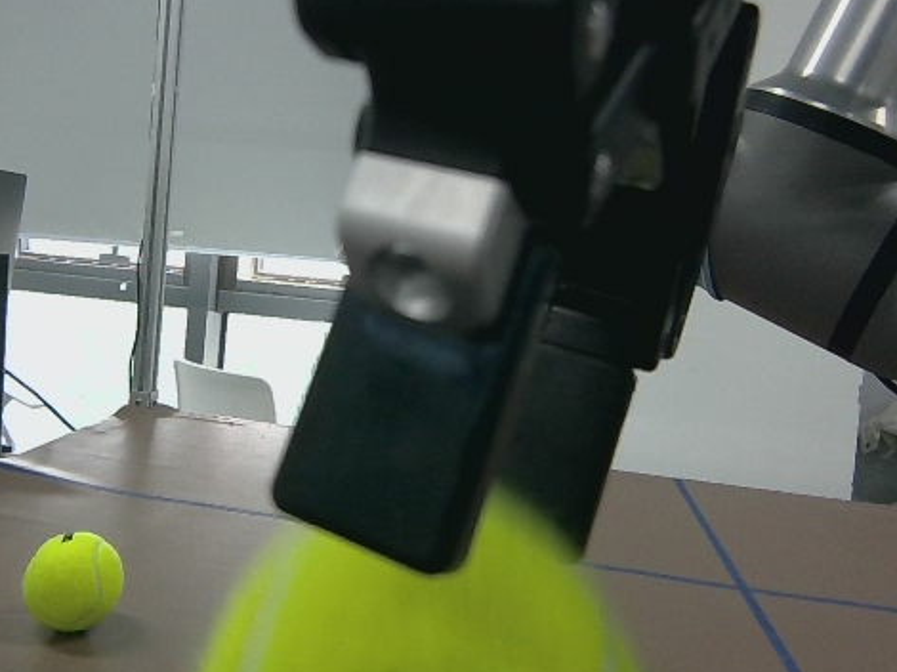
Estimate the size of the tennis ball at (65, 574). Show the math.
Physical size ≈ 6.6 cm
Edge pixels: (39, 548), (105, 614)
Apparent size = sqrt((105 - 39)^2 + (614 - 548)^2) = 93 px
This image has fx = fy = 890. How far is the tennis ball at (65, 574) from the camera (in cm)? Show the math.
Distance = focal length * physical size / apparent size = 890 * 6.6 / 93 = 63.2 cm
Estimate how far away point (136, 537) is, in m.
0.822
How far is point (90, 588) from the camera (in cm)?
61.7
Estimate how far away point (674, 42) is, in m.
0.111
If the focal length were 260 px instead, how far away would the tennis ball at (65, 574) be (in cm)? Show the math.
Distance = focal length * physical size / apparent size = 260 * 6.6 / 93 = 18.5 cm
